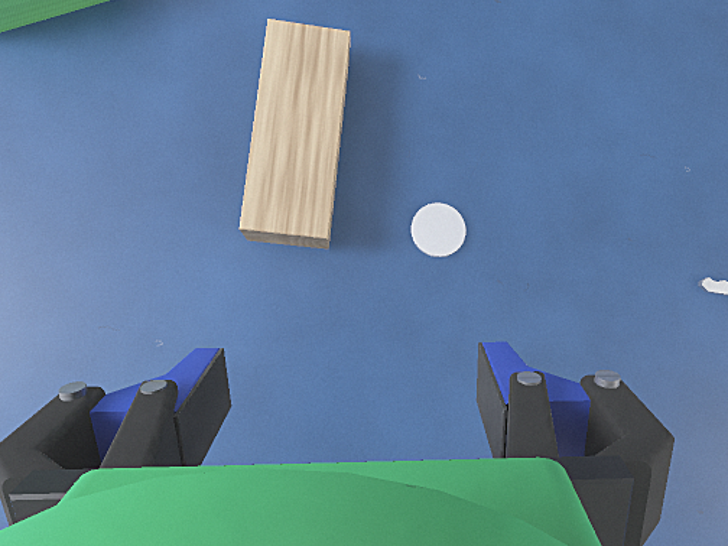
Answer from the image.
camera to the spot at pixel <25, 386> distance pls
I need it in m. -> That's 0.197 m.
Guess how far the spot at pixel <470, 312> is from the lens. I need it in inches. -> Maybe 8.3 in.
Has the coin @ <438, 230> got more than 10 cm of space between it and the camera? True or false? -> true
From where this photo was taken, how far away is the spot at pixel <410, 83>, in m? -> About 0.225 m.
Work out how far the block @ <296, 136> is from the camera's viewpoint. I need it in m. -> Close to 0.199 m.
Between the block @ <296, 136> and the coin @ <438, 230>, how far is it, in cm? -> I'd say 6.6 cm.
